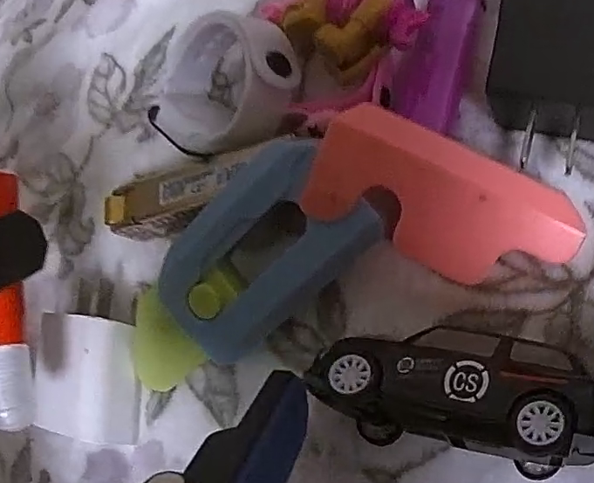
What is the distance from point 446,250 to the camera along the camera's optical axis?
0.129 metres

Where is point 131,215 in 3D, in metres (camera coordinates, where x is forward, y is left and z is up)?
(0.186, 0.060, 0.009)

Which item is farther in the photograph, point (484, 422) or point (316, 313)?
point (316, 313)

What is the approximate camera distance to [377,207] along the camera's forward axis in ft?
0.436

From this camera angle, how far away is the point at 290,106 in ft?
0.543

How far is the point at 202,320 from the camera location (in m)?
0.159

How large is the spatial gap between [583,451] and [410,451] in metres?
0.051

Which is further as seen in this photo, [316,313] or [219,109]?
[219,109]

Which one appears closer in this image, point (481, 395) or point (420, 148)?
point (481, 395)

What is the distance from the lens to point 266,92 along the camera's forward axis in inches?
6.22

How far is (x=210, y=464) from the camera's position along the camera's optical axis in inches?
3.41

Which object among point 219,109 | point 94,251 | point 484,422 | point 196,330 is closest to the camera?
point 484,422

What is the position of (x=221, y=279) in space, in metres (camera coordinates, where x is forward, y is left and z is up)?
(0.156, 0.022, -0.011)

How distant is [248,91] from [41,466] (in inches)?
7.15

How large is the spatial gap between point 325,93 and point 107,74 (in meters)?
0.143

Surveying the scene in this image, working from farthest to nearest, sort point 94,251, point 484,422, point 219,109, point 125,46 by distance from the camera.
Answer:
1. point 125,46
2. point 94,251
3. point 219,109
4. point 484,422

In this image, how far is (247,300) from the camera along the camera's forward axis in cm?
15.2

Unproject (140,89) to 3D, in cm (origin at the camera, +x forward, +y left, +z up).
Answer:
(23.6, 7.5, 6.8)

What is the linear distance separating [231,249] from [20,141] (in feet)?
0.651

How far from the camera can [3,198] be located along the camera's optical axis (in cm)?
14.8

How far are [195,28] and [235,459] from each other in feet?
0.483

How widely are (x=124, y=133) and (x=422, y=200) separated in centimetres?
15.6

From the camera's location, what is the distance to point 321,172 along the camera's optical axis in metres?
0.135
